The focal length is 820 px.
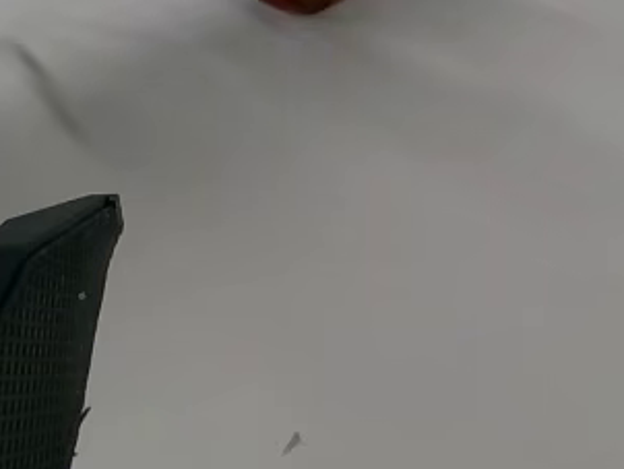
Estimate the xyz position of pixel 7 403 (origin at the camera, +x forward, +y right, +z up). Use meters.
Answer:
(0.070, -0.025, -0.014)

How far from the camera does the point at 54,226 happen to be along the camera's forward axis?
85 mm

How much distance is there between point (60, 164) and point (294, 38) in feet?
0.40

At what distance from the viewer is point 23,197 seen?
30.8 cm

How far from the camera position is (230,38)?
1.238 ft

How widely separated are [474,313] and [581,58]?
148mm

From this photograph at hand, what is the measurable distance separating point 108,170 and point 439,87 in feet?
0.45

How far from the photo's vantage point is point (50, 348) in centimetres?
7.9

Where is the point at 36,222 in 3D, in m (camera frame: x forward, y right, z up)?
(0.088, -0.029, 0.001)

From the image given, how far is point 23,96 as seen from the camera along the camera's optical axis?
36.0 centimetres

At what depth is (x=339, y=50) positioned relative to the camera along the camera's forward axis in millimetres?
360

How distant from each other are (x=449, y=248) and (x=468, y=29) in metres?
0.14

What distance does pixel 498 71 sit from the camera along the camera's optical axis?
339mm

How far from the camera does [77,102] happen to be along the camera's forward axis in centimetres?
35.1

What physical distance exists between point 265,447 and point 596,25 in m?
0.24

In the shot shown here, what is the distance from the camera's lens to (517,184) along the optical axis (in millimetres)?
287

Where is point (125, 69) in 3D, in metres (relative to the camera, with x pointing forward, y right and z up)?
(0.368, -0.085, 0.076)
